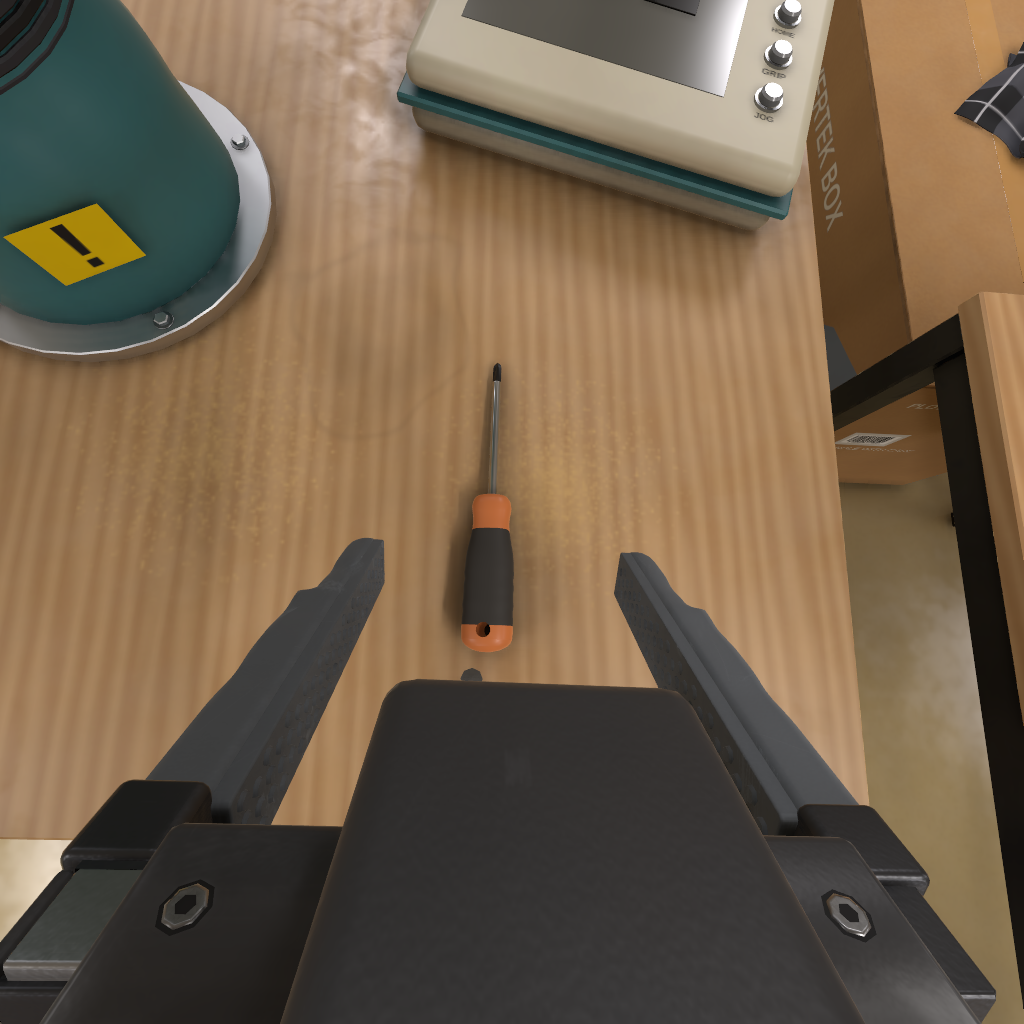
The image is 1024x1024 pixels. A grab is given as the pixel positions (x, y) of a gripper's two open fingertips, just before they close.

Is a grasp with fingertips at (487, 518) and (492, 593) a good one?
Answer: No

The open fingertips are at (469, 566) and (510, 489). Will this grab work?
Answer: No

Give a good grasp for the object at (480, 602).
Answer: [[450, 569], [526, 571]]

